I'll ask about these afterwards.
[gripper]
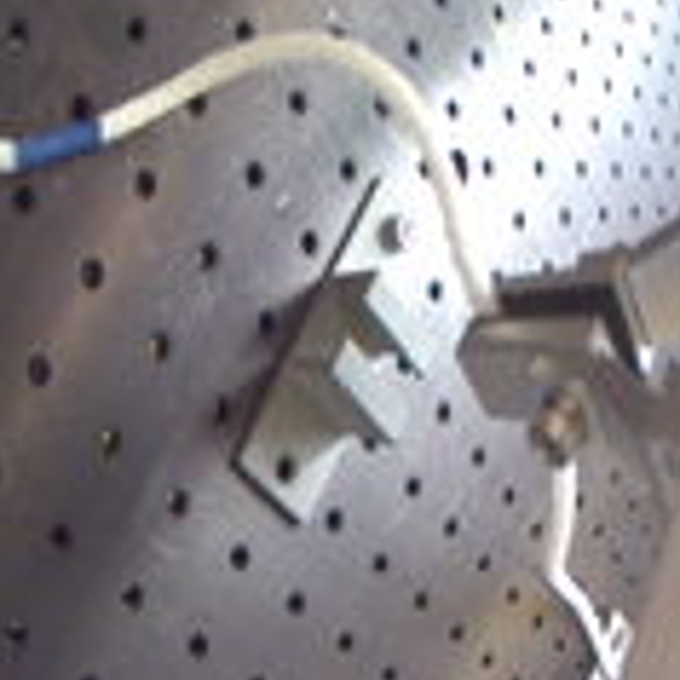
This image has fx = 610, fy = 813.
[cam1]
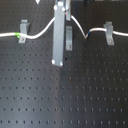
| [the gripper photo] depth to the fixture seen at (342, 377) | 16.6 cm |
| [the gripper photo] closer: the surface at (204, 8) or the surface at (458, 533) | the surface at (204, 8) |
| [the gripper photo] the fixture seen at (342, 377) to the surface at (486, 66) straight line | 13.3 cm |
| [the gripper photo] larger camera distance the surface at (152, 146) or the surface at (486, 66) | the surface at (486, 66) |
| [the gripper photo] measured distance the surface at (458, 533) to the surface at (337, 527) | 5.6 cm |
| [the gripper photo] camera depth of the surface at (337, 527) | 20.4 cm |
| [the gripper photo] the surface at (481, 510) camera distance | 23.8 cm |
